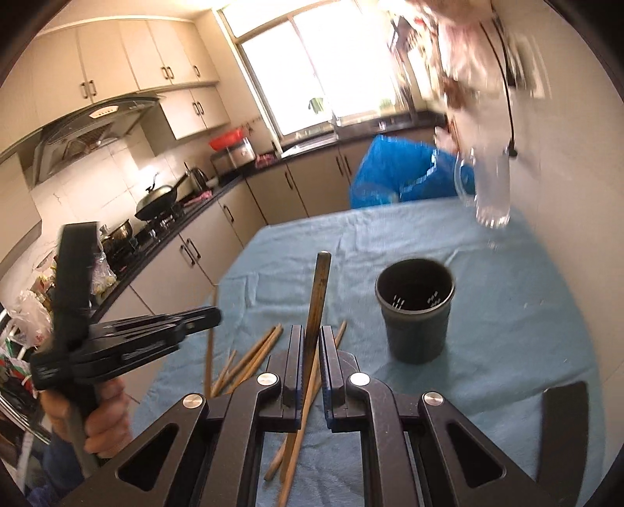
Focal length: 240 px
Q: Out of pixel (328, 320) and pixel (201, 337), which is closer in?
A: pixel (328, 320)
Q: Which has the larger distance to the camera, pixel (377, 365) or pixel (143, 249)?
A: pixel (143, 249)
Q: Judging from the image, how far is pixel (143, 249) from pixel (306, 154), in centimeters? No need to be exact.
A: 112
